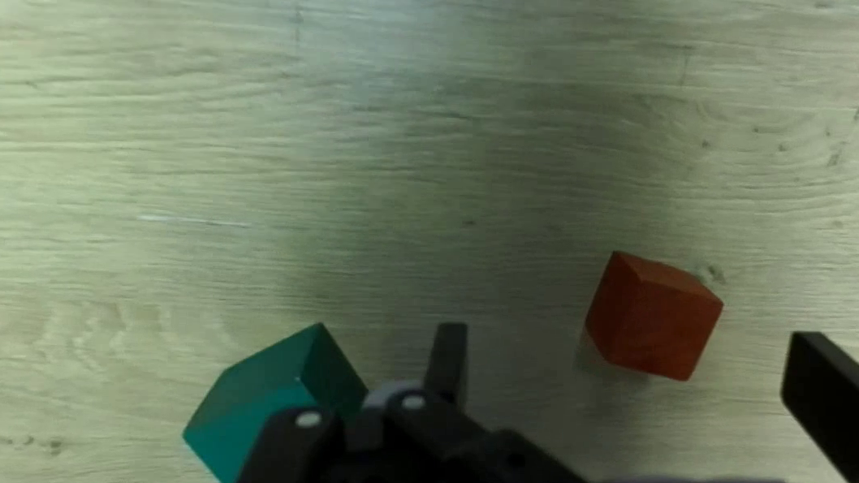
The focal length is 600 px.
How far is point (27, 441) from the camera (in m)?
0.27
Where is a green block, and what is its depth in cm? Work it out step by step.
Position in the image: (298, 374)
Edge pixels: (193, 449), (346, 359)
Apparent size = √((346 - 193)² + (449 - 359)²) = 178 px
True size ≈ 7.0 cm
Depth = focal length × true size / apparent size = 600 × 7.0 / 178 = 23.6 cm
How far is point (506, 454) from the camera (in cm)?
9.3
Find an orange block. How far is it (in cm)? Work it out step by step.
Position in the image: (655, 311)
Edge pixels: (594, 297), (708, 338)
Apparent size = √((708 - 594)² + (338 - 297)²) = 121 px
True size ≈ 5.3 cm
Depth = focal length × true size / apparent size = 600 × 5.3 / 121 = 26.3 cm
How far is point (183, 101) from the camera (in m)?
0.23
